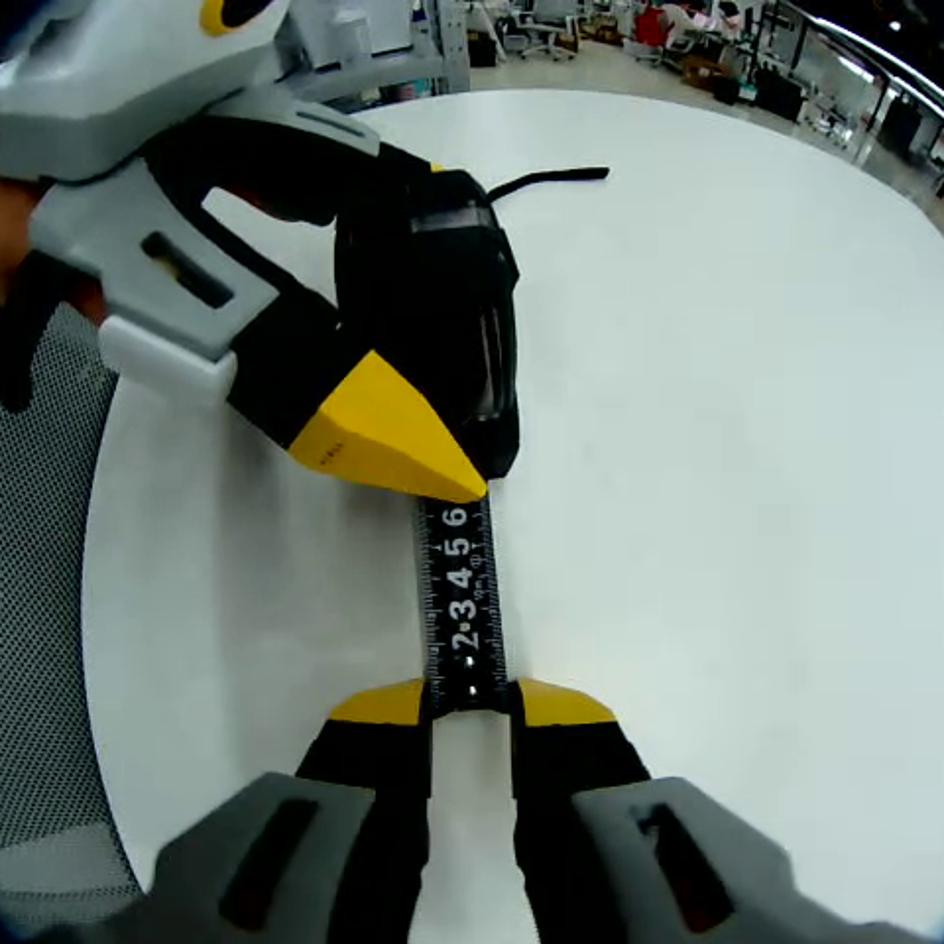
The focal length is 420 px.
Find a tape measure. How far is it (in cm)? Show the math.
Location: (459, 598)
Opposite edges: (421, 609), (498, 602)
Apparent size = sqrt((498 - 421)^2 + (609 - 602)^2) = 77 px
Real size ≈ 2.3 cm
Distance from the camera = focal length * real size / apparent size = 420 * 2.3 / 77 = 12.5 cm
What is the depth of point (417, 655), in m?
0.130
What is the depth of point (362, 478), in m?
0.096
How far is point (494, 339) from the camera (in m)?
0.095
